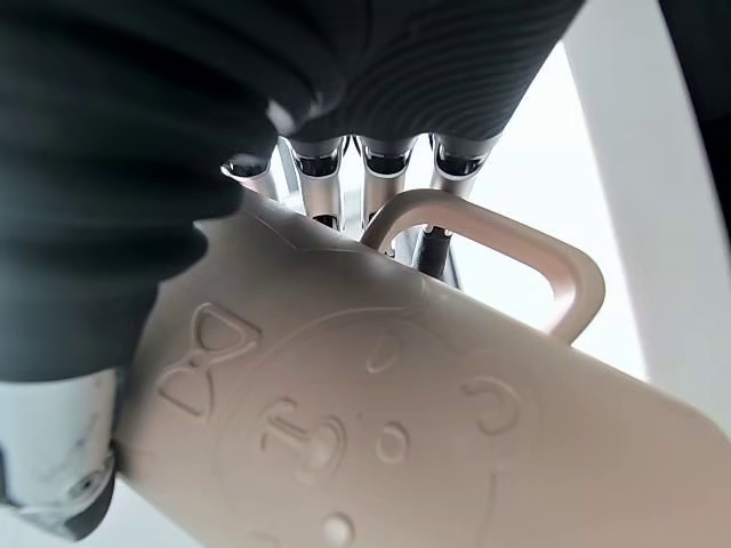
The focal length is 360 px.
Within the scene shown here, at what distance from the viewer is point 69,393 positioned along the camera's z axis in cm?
6.4

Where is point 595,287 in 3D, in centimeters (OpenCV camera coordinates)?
(6.7, -0.2, 9.7)

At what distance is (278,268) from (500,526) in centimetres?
7.2

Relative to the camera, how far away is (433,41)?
5.4 centimetres

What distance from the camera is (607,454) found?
0.07m

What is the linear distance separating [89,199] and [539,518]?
0.310 feet

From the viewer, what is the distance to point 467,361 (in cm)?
8.2

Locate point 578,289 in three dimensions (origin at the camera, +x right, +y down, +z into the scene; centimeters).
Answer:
(6.3, -0.2, 9.8)

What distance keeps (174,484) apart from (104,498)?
0.051ft

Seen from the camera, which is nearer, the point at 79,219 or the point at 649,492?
the point at 79,219

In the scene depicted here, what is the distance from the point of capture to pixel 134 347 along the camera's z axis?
0.07 m

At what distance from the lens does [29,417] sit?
0.06m

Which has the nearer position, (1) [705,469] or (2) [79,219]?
(2) [79,219]

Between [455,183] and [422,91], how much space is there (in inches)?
2.14

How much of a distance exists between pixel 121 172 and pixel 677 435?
0.12 meters

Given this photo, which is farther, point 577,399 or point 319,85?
point 577,399

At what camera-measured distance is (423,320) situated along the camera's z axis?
8.6 centimetres

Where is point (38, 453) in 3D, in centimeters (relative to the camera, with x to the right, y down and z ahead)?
(-5.7, 2.9, 6.6)

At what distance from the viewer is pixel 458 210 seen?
0.11 metres

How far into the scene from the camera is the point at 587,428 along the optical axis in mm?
77

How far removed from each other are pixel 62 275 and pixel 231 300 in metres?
0.04
